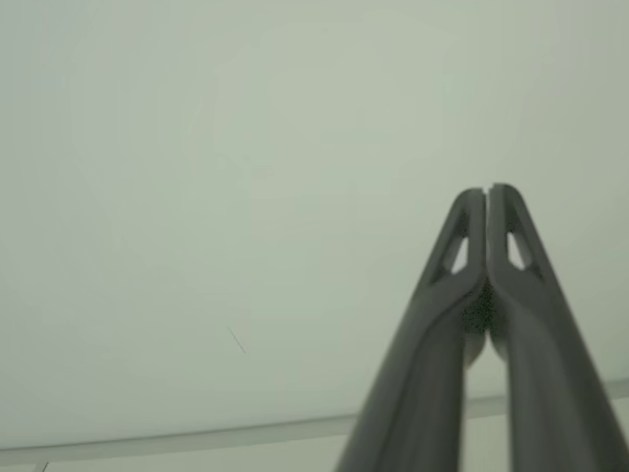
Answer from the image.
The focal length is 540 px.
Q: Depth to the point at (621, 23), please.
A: 0.471 meters, roughly.
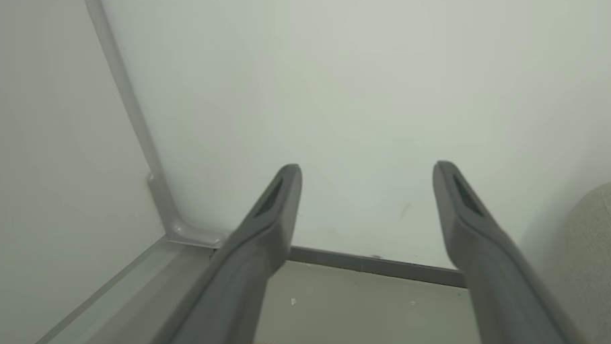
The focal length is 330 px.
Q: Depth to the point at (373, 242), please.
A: 0.715 meters, roughly.
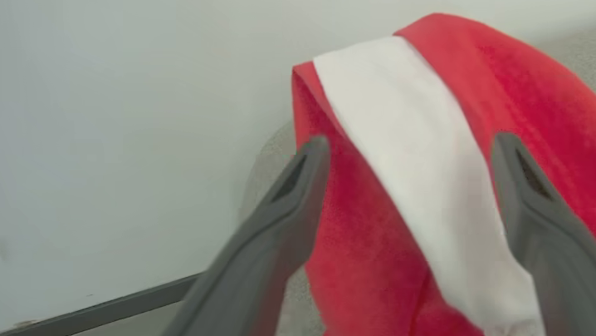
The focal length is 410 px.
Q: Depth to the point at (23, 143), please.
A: 0.415 meters, roughly.
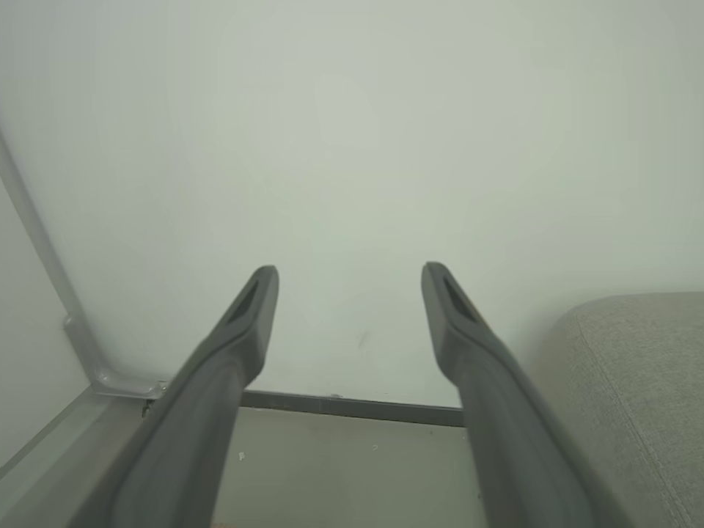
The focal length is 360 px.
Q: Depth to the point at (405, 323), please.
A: 0.596 meters, roughly.
